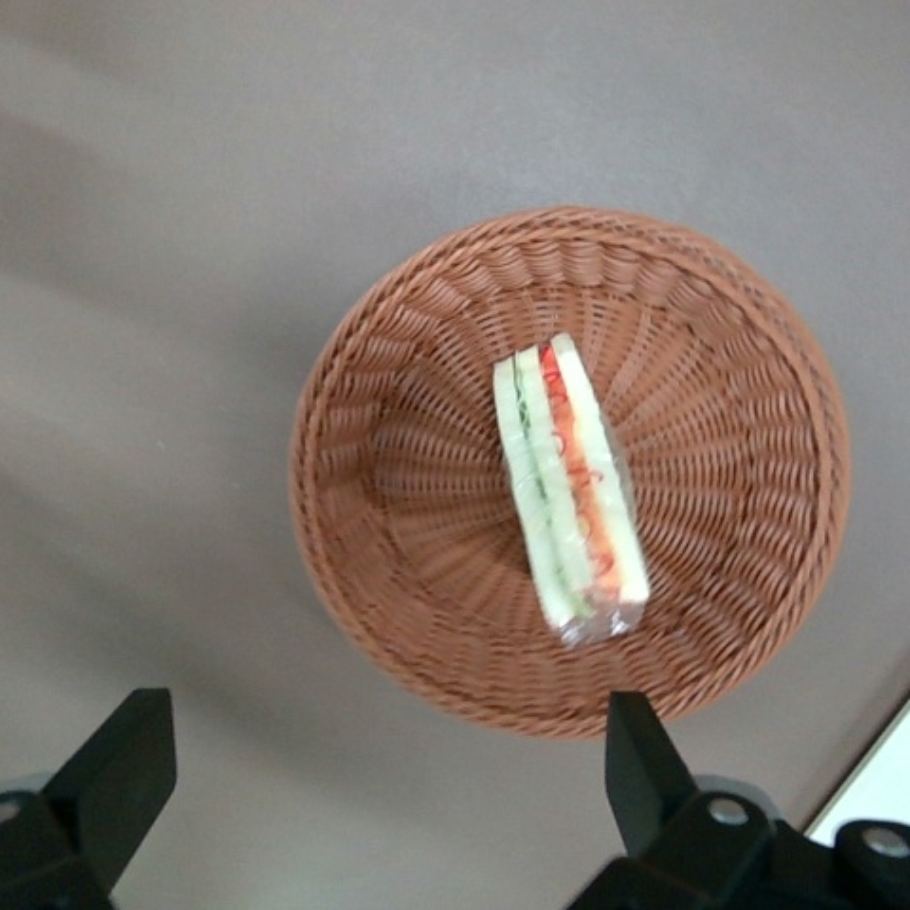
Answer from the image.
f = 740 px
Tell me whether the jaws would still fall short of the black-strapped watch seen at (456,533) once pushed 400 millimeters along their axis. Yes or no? Not in view
How far ahead of the fingertips, along the gripper's axis, is the basket seen at (391,550)? Measure in millimetres. Leave out the unit. 288
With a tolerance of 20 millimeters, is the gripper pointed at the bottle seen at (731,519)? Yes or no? Bottle not visible
